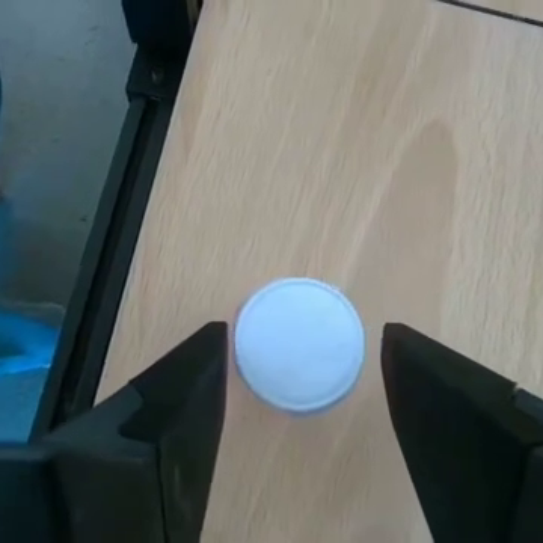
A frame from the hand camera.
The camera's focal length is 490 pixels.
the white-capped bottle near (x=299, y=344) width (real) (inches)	1.0
